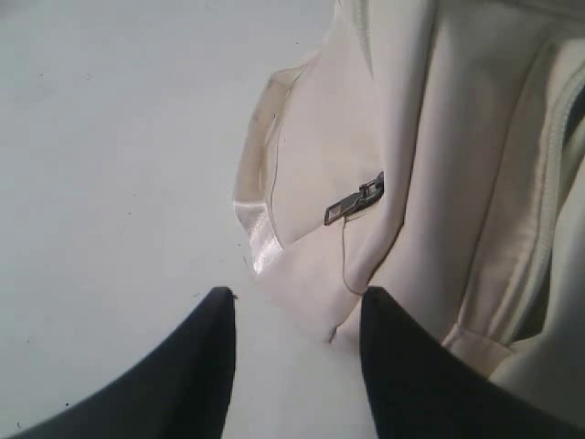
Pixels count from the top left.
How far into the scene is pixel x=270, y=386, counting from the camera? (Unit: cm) 20.3 cm
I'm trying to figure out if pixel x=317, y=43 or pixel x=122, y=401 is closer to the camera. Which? Pixel x=122, y=401
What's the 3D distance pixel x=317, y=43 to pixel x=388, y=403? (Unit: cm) 39.7 cm
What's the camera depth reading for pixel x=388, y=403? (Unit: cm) 9.2 cm
